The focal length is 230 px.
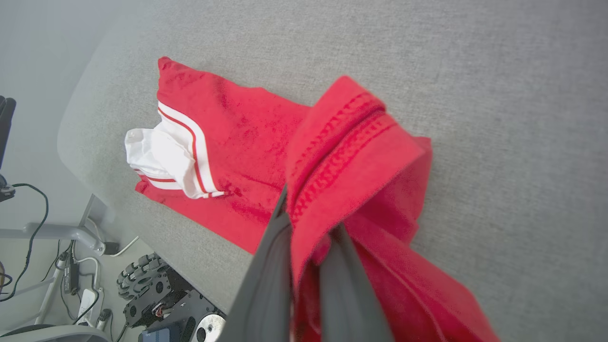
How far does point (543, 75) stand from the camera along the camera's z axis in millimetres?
148

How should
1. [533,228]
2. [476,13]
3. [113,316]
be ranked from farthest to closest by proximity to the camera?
[113,316] → [476,13] → [533,228]

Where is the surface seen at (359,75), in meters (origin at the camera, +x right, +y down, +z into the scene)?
(0.050, -0.080, 0.201)

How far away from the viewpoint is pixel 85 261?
2.955 ft

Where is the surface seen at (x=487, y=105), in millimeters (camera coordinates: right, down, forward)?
(128, -43, 157)

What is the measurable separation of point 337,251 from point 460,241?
12.3 cm

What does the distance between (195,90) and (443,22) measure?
24.3 cm

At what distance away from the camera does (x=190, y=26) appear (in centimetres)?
34.7

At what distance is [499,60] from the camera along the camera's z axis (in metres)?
0.161

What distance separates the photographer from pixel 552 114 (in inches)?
5.56

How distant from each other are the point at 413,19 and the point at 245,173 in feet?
0.651

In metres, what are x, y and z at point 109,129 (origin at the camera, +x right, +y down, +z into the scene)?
(-0.318, -0.063, 0.374)

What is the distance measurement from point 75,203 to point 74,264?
0.292 meters

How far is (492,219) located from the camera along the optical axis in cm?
14.3

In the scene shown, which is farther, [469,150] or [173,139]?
[173,139]

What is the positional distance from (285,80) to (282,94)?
0.62 inches

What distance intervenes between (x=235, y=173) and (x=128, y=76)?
341 mm

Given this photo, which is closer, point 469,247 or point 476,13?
point 469,247

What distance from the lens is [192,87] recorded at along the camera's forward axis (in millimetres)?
253

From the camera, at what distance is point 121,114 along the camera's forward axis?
36.7cm

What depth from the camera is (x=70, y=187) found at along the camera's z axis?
806 millimetres

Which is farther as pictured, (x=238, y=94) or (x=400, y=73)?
(x=238, y=94)

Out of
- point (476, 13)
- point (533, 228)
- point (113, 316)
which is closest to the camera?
point (533, 228)
